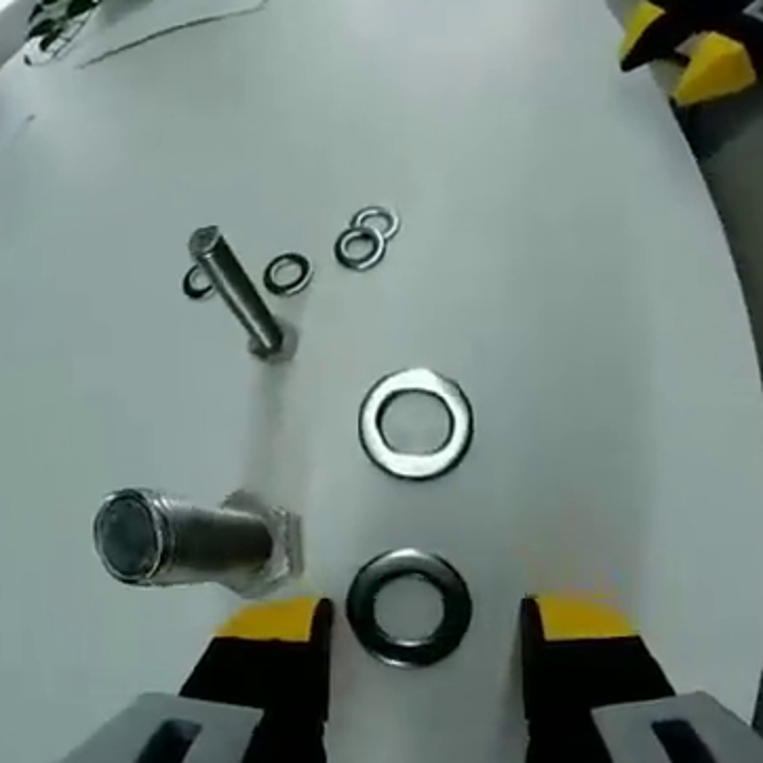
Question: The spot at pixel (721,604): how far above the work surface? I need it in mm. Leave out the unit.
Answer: 0

